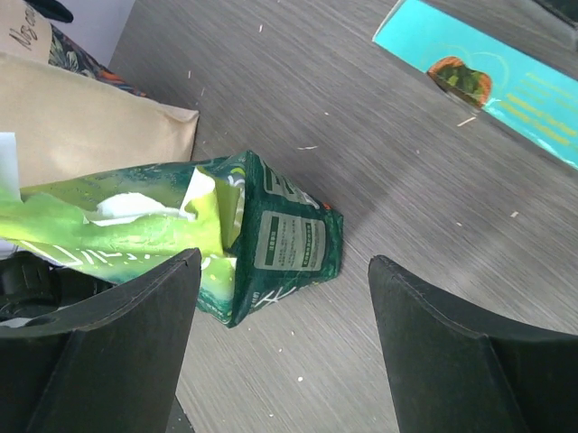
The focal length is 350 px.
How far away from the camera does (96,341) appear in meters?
0.070

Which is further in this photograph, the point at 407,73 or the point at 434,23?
the point at 407,73

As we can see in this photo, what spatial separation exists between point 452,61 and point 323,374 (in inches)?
11.71

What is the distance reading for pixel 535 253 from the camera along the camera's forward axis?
25.5cm

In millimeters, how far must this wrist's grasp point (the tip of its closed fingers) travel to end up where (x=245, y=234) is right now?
90

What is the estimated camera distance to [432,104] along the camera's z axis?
0.298 meters

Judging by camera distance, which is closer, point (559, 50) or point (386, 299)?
point (386, 299)

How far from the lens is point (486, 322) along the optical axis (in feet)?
0.251

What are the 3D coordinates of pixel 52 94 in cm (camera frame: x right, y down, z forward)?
(-24.2, -12.5, 35.7)

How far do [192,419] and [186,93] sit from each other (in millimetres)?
435

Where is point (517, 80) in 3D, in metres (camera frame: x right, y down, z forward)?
(0.145, -0.087, 0.223)

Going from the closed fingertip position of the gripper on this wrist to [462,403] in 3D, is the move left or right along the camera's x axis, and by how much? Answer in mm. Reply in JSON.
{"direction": "right", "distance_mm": 38}

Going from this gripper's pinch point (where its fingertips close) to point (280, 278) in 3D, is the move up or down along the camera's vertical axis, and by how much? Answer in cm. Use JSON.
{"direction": "down", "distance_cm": 3.1}

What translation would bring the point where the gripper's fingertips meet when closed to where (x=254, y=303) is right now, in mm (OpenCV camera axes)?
(-24, 48, 117)

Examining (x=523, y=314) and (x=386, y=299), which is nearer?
(x=386, y=299)

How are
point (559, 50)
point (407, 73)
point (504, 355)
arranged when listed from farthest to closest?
point (407, 73) → point (559, 50) → point (504, 355)

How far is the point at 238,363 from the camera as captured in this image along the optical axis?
1.361ft

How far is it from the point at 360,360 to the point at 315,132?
22.7cm

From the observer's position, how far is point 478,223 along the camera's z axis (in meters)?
0.277

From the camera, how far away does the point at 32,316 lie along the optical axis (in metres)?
0.489

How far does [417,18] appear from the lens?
260 millimetres

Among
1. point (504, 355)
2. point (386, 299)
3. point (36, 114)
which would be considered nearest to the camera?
point (504, 355)

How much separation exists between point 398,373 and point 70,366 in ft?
0.294

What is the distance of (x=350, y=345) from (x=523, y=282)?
156 millimetres

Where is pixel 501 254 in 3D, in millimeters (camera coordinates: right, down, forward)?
(161, 29, 267)

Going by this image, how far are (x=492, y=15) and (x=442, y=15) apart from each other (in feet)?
0.183

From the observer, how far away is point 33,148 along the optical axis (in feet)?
1.178
